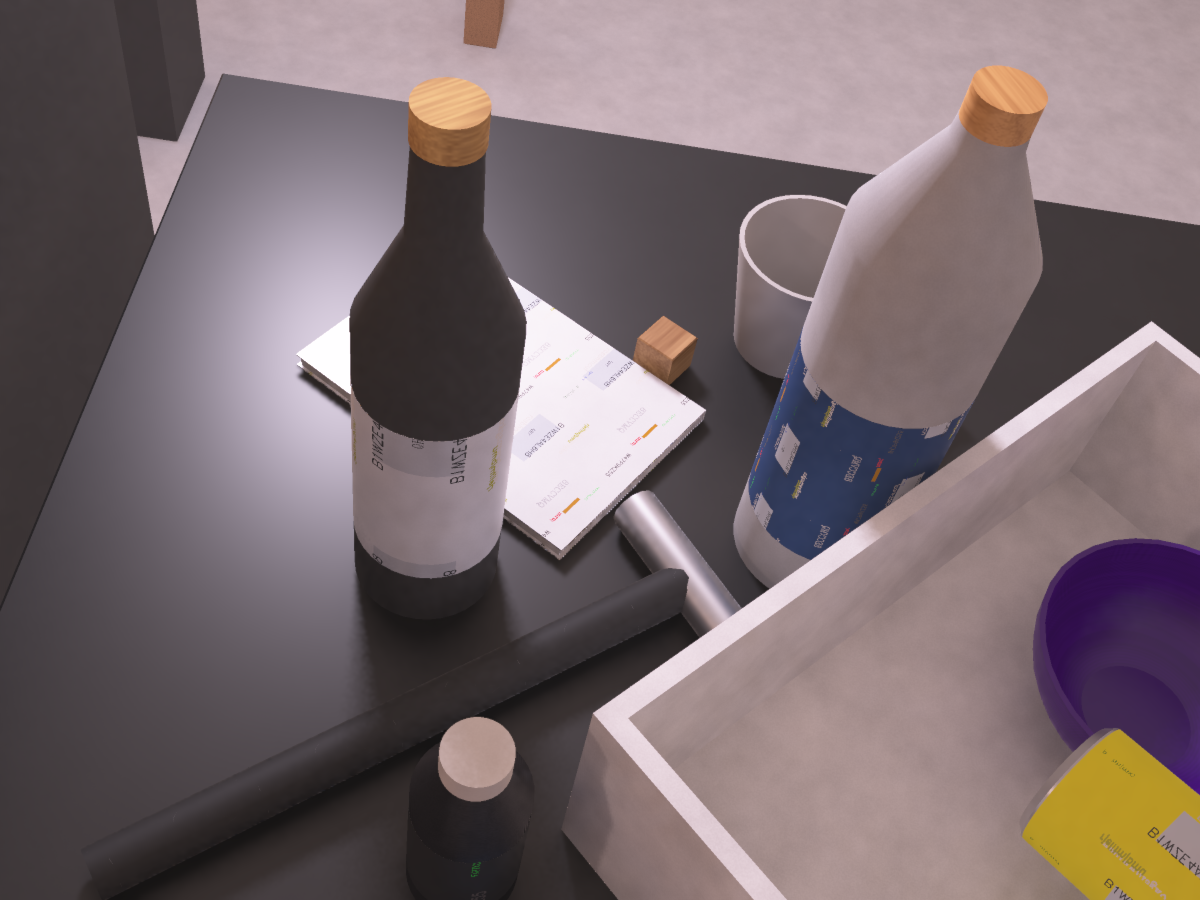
closer to camera: the hammer at 426,706 or the cube at 665,350?
The hammer.
I wonder if the bottle at 435,375 is further away from the camera than the spot at 780,57.
Nope.
camera to the spot at 586,770 distance pls
In cm, please.
Approximately 58.2 cm.
How far away from the viewer does the spot at 797,643 sit in cm?
Approximately 65.7 cm.
Depth of the spot at 909,495 from the viewer in cm?
Approximately 64.0 cm.
i need the depth for the spot at 837,758
In cm, please.
Approximately 68.0 cm.
Tell which is farther away: the spot at 932,111 or the spot at 875,688.
The spot at 932,111.
how far away is the hammer at 426,706 from the cube at 665,350
In cm, please.
Approximately 27.2 cm.
